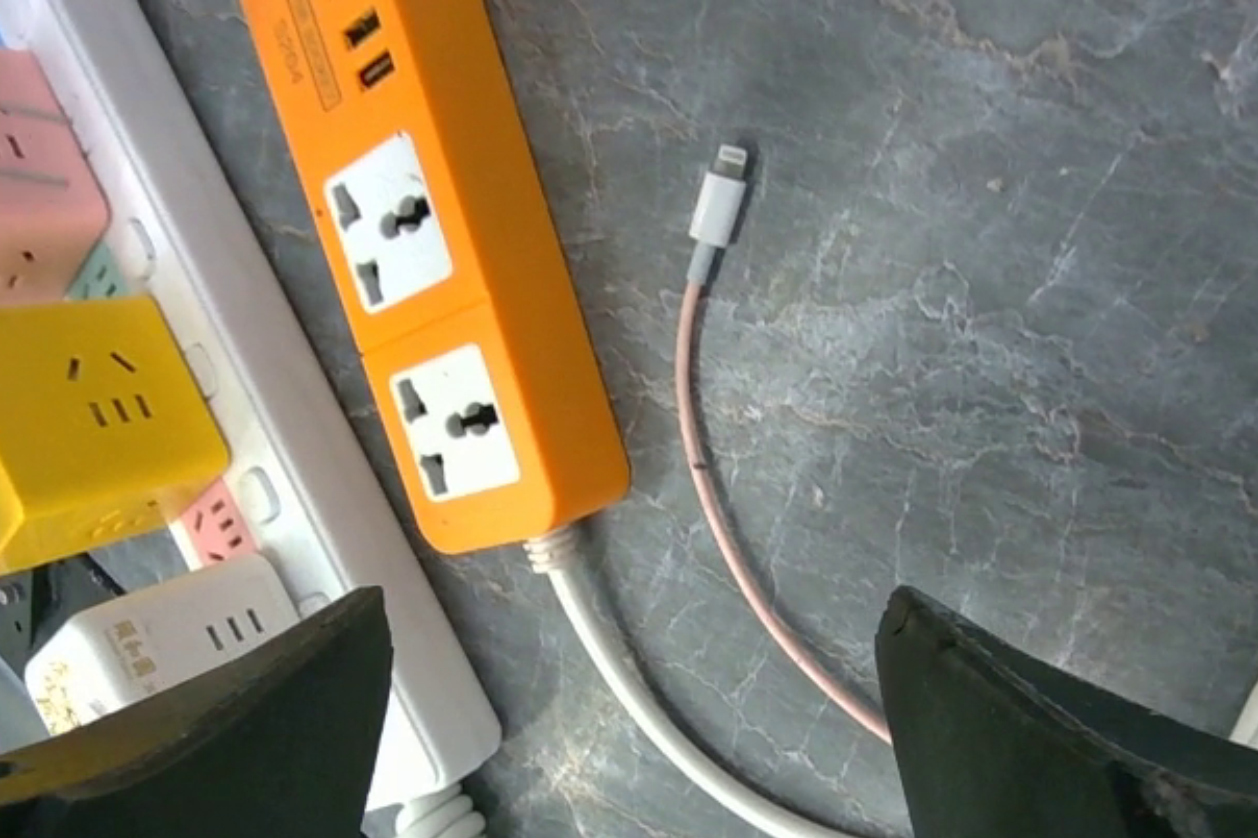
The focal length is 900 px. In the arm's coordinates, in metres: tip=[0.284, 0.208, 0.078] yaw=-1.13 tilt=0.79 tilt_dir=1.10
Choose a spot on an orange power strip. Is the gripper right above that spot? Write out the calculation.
Orange power strip: at (386, 74)
Where the gripper would land: (800, 499)
Gap right in the image ≈ -0.093 m
Gap up in the image ≈ 0.093 m
Image right, in the arm's axes = (cos(yaw), sin(yaw)) = (cos(-1.13), sin(-1.13)) = (0.427, -0.904)
Image up, in the arm's axes = (-sin(yaw), cos(yaw)) = (0.904, 0.427)
Move = gap right × image right + gap up × image up = -0.093 × (0.427, -0.904) + 0.093 × (0.904, 0.427) = (0.044, 0.124) m
Target = tip + move = (0.284, 0.208) + (0.044, 0.124) = (0.328, 0.332) m
Distance to move = √(0.044² + 0.124²) = 0.132 m
Lined up (within 0.02 m)? 0.132 ≥ 0.02, so no
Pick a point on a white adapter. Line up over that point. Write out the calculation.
White adapter: at (148, 641)
Where the gripper would land: (800, 499)
Gap right in the image ≈ -0.152 m
Gap up in the image ≈ -0.046 m
Image right, in the arm's axes = (cos(yaw), sin(yaw)) = (cos(-1.13), sin(-1.13)) = (0.427, -0.904)
Image up, in the arm's axes = (-sin(yaw), cos(yaw)) = (0.904, 0.427)
Move = gap right × image right + gap up × image up = -0.152 × (0.427, -0.904) + (-0.046) × (0.904, 0.427) = (-0.106, 0.118) m
Target = tip + move = (0.284, 0.208) + (-0.106, 0.118) = (0.178, 0.326) m
Distance to move = √((-0.106)² + 0.118²) = 0.159 m
Lined up to begin with (within 0.02 m)? 0.159 ≥ 0.02, so no
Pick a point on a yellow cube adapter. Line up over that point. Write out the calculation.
Yellow cube adapter: at (55, 395)
Where the gripper would land: (800, 499)
Gap right in the image ≈ -0.187 m
Gap up in the image ≈ 0.016 m
Image right, in the arm's axes = (cos(yaw), sin(yaw)) = (cos(-1.13), sin(-1.13)) = (0.427, -0.904)
Image up, in the arm's axes = (-sin(yaw), cos(yaw)) = (0.904, 0.427)
Move = gap right × image right + gap up × image up = -0.187 × (0.427, -0.904) + 0.016 × (0.904, 0.427) = (-0.065, 0.176) m
Target = tip + move = (0.284, 0.208) + (-0.065, 0.176) = (0.219, 0.384) m
Distance to move = √((-0.065)² + 0.176²) = 0.188 m
Lined up to begin with (within 0.02 m)? 0.188 ≥ 0.02, so no
